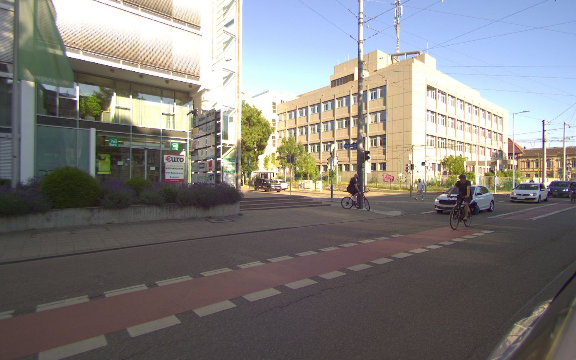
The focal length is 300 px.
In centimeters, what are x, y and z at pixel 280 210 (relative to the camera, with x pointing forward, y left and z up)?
(1420, 15, -153)

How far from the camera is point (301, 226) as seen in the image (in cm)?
1033

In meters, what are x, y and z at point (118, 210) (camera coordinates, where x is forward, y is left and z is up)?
(9.54, 5.31, -1.04)

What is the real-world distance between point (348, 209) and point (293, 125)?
64.8m

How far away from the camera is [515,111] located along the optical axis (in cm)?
3890

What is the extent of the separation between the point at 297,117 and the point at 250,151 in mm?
45618

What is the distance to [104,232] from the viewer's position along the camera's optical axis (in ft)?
26.7

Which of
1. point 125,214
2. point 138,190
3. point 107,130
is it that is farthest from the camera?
point 107,130

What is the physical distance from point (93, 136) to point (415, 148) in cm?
4116

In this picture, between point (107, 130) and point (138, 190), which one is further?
point (107, 130)

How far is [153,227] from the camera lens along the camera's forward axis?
915 centimetres

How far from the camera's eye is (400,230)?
9.35m

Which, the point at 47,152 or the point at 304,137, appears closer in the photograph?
the point at 47,152

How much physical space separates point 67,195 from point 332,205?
42.2 ft

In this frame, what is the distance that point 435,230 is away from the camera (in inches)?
363

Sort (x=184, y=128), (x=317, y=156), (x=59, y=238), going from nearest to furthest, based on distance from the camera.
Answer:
(x=59, y=238) < (x=184, y=128) < (x=317, y=156)

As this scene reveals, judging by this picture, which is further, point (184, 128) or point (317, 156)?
point (317, 156)

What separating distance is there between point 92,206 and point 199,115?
5.50 meters

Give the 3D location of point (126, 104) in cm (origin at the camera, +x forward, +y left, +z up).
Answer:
(1889, 1000, 439)

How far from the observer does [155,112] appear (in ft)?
65.4

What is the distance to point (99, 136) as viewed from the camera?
718 inches

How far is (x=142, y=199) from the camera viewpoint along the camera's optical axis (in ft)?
33.2

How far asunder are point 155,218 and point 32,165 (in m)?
10.4
